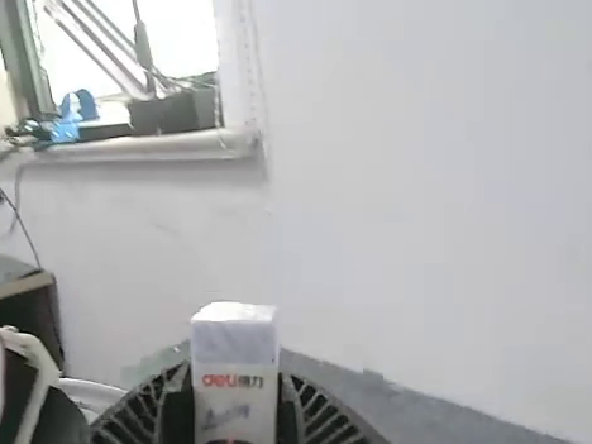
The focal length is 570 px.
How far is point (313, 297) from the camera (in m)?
0.626
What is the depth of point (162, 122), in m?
0.719
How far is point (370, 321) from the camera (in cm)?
57.7
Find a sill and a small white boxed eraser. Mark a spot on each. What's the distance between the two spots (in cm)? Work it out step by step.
Sill: at (148, 143), depth ≈ 71.3 cm
Small white boxed eraser: at (233, 333), depth ≈ 11.5 cm
Gap across the image ≈ 22.1 cm
Depth gap = 71.3 - 11.5 = 59.8 cm
Straight-line distance = √(gap across the image² + depth gap²) = √(22.1² + 59.8²) = 63.8 cm
